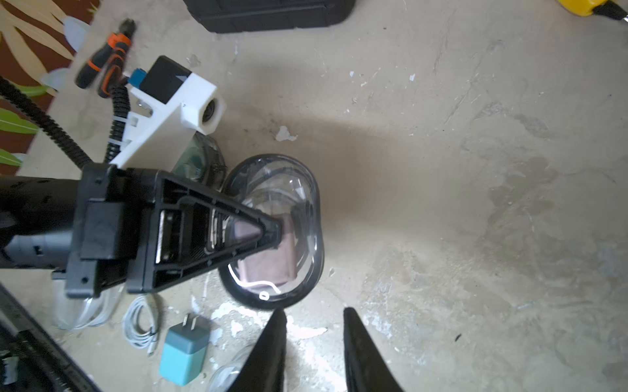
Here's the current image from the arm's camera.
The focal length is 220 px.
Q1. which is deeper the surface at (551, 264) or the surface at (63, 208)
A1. the surface at (551, 264)

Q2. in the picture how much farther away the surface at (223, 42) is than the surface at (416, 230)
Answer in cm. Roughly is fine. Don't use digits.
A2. thirteen centimetres

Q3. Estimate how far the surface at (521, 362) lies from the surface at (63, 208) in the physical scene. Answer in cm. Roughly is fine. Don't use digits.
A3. thirty-four centimetres

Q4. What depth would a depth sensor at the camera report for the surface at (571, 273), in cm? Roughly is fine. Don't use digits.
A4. eighteen centimetres

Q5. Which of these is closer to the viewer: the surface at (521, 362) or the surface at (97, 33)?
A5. the surface at (521, 362)

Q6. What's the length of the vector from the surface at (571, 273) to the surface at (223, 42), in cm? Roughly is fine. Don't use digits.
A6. forty-nine centimetres

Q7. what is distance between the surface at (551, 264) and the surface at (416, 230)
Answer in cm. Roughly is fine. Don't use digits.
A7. eleven centimetres

